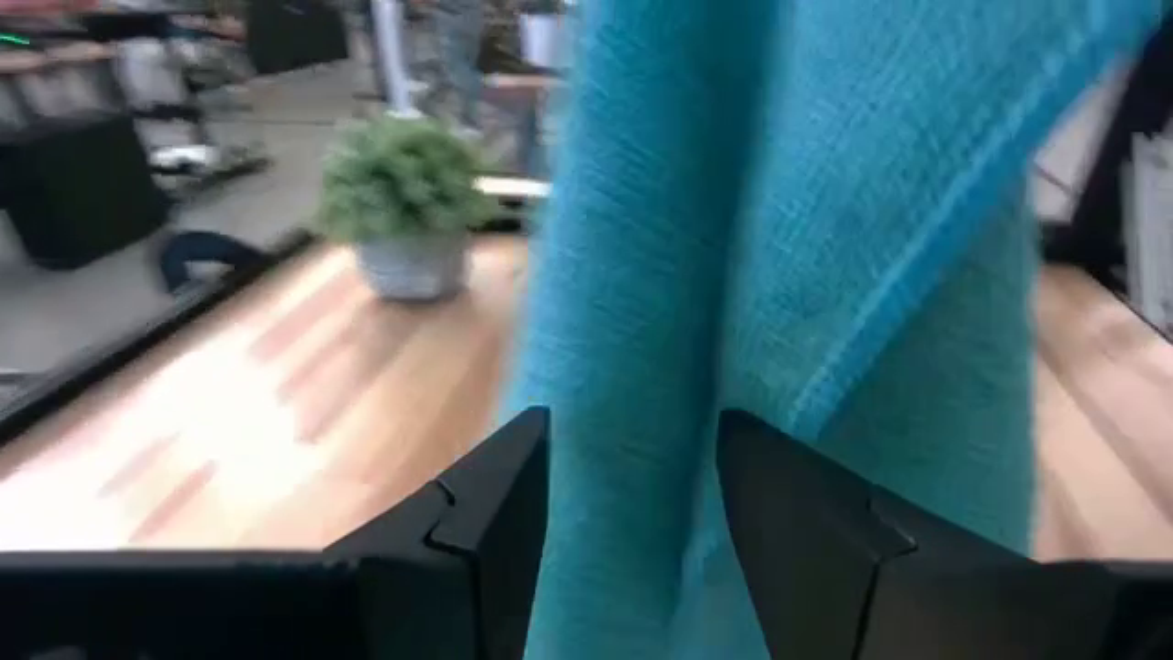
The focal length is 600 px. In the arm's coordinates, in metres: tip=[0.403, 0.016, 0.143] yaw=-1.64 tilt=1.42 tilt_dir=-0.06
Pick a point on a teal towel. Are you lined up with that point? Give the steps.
Teal towel: at (807, 241)
Going straight down, the gripper lands at: (645, 452)
Gap right in the picture ≈ 0.027 m
Gap up in the picture ≈ 0.005 m
Picture right, in the arm's axes = (cos(yaw), sin(yaw)) = (cos(-1.64), sin(-1.64)) = (-0.069, -0.998)
Picture up, in the arm's axes = (-sin(yaw), cos(yaw)) = (0.998, -0.069)
Move = gap right × picture right + gap up × picture up = 0.027 × (-0.069, -0.998) + 0.005 × (0.998, -0.069) = (0.003, -0.027) m
Target = tip + move = (0.403, 0.016) + (0.003, -0.027) = (0.406, -0.011) m
Distance to move = √(0.003² + (-0.027)²) = 0.027 m
Lined up (within 0.02 m)? 0.027 ≥ 0.02, so no
